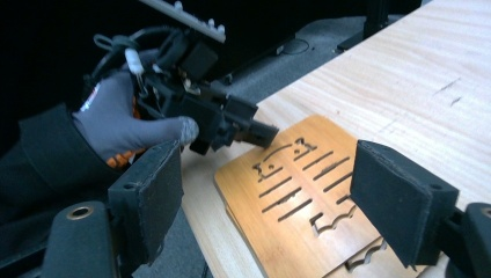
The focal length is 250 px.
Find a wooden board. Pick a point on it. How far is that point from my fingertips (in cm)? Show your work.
Where the fingertips would meet: at (264, 153), depth ≈ 11.2 cm
Wooden board: at (306, 228), depth ≈ 20.1 cm
Forward = object depth - fingertip depth = 20.1 - 11.2 = 8.9 cm
Right of the fingertips ≈ 4.1 cm
Down from the fingertips ≈ 6.6 cm
Total distance = sqrt(forward^2 + right^2 + down^2) = sqrt(8.9^2 + 4.1^2 + 6.6^2) = 11.8 cm
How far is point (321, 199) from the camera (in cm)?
21.4
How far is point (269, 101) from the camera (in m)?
0.351
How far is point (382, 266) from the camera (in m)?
0.174
